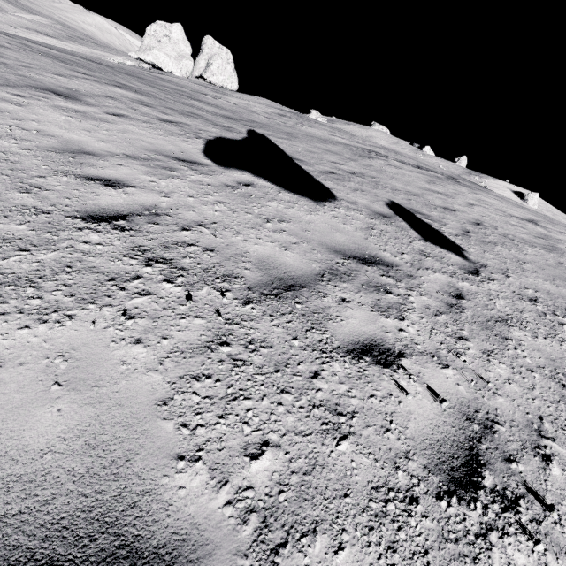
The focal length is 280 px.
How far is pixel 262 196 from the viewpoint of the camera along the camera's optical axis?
520 cm

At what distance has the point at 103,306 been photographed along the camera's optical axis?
7.41ft

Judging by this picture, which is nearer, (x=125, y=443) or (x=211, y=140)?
(x=125, y=443)

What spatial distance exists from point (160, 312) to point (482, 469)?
272 centimetres

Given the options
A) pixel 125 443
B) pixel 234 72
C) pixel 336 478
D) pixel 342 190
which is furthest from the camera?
pixel 234 72

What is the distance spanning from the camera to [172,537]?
4.33ft

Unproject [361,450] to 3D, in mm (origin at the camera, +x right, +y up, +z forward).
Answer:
(527, -1129, 1907)

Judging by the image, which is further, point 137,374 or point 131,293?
point 131,293

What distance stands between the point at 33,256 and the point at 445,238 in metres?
7.05

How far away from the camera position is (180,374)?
78.0 inches

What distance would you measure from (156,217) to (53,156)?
2107 mm

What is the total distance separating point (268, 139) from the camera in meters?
10.4

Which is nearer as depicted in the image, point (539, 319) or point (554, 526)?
point (554, 526)

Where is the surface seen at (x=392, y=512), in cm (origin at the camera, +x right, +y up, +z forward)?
(64, -135, 166)

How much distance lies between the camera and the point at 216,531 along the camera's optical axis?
1379mm

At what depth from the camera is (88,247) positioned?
109 inches

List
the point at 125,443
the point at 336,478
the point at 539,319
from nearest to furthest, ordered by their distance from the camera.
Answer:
the point at 125,443 < the point at 336,478 < the point at 539,319

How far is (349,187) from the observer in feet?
25.1

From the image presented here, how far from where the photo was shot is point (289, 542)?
1424 millimetres

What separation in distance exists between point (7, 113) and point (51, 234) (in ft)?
13.6

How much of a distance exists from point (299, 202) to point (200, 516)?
4.97 m

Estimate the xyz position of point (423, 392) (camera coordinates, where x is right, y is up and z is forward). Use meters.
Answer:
(1.23, -0.96, 2.48)

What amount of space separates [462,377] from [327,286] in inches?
64.5
